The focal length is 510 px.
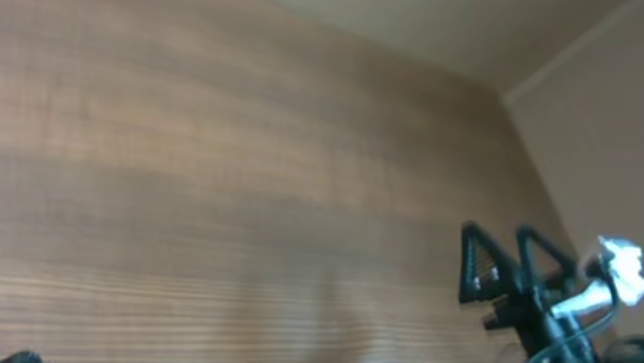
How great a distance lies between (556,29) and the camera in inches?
41.85

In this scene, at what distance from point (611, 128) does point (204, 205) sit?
0.822 m

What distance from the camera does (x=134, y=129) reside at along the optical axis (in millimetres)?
563

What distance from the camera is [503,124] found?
111.8 centimetres

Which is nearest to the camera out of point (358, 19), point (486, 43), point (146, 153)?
point (146, 153)

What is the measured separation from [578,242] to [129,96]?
87.1 centimetres

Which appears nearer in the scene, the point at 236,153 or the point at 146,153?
the point at 146,153

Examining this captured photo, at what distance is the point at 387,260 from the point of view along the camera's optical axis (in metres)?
0.686

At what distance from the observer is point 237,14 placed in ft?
2.579

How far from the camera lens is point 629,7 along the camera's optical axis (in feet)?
3.313

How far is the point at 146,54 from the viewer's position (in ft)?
2.075

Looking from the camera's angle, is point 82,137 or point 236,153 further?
point 236,153

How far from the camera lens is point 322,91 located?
2.634 feet

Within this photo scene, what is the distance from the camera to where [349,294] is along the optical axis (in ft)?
2.016

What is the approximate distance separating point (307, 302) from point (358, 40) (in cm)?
55.7

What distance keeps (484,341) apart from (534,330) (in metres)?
0.291

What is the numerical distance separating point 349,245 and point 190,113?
10.22 inches

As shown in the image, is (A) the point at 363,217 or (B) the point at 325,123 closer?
(A) the point at 363,217

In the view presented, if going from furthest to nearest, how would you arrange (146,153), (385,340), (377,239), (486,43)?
(486,43) > (377,239) > (385,340) > (146,153)

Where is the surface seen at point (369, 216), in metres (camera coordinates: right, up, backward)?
(0.065, -0.049, -0.711)

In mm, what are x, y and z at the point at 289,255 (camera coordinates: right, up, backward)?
(-38, -87, -594)

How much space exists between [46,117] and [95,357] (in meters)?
0.251

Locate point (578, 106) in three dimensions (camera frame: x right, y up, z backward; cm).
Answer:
(52.0, 15.2, -106.2)
